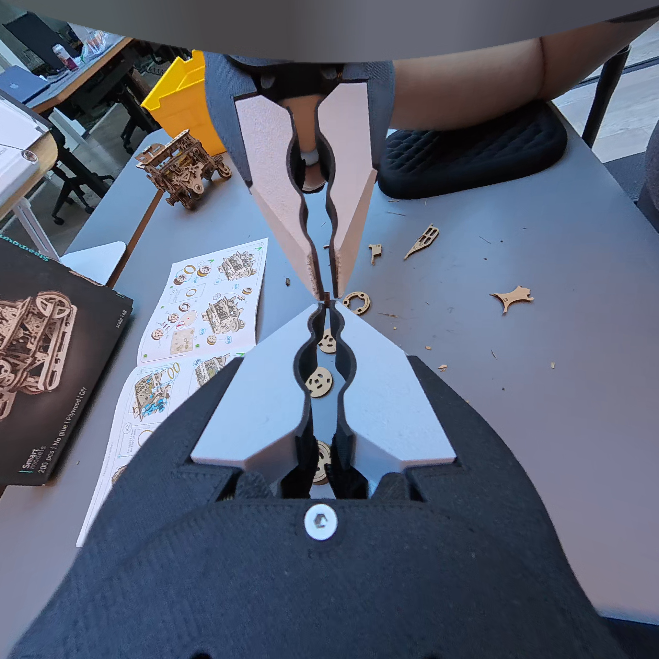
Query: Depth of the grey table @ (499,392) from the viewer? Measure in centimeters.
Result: Around 18.7 cm.
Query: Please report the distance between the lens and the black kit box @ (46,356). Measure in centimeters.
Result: About 26.0 cm from the camera.
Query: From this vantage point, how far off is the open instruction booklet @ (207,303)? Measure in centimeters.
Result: Its depth is about 31.0 cm.
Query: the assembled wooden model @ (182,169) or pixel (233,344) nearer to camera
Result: That's pixel (233,344).
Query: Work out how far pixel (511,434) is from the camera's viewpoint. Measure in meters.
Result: About 0.173 m.
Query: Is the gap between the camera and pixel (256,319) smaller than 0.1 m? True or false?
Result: False.
